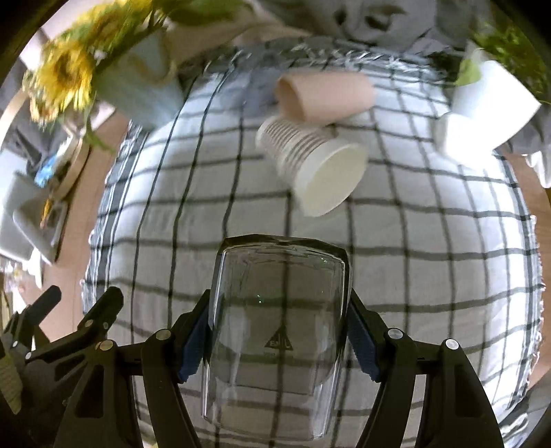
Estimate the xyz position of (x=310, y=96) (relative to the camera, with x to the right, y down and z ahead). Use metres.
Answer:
(0.033, -0.140, 0.179)

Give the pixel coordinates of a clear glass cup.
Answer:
(276, 327)

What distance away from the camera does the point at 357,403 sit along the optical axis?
142mm

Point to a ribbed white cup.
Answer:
(309, 162)

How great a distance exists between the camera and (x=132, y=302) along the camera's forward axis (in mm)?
201

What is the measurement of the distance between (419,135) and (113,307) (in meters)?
0.374

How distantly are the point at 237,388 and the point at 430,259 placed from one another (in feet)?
0.668

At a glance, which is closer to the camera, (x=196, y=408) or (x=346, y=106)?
(x=196, y=408)

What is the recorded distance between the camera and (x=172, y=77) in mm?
222

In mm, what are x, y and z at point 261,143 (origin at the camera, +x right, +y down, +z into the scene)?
(-16, -90, 195)

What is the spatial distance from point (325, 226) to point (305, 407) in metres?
0.155

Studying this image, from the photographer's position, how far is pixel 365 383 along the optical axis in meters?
0.148

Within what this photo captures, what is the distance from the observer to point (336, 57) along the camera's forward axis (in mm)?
267

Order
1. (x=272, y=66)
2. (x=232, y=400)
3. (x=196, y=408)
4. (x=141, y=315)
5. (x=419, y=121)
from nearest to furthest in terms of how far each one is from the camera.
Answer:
(x=232, y=400), (x=196, y=408), (x=141, y=315), (x=419, y=121), (x=272, y=66)

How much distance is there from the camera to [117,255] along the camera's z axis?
0.730 feet

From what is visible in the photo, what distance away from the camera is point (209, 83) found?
12.12 inches

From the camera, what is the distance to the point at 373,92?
0.654ft

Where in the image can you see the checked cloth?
(430, 275)

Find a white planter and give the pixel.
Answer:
(489, 103)

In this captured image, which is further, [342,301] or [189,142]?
[189,142]

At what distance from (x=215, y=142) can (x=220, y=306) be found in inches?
9.06

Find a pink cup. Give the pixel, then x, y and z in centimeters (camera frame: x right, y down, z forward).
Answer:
(323, 97), at (4.8, -14.5, 18.4)
